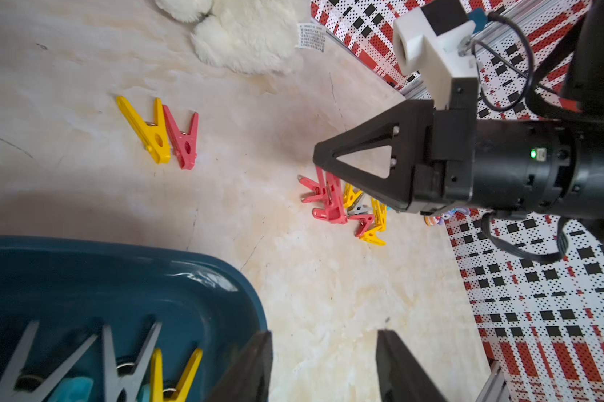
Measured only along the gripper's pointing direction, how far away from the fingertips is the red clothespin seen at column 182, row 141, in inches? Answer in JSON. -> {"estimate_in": 6.0}
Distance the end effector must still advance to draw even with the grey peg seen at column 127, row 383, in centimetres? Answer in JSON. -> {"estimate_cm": 2.1}
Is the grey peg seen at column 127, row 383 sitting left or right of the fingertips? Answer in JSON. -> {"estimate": "left"}
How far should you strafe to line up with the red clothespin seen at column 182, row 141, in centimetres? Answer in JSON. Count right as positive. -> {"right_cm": -12.2}
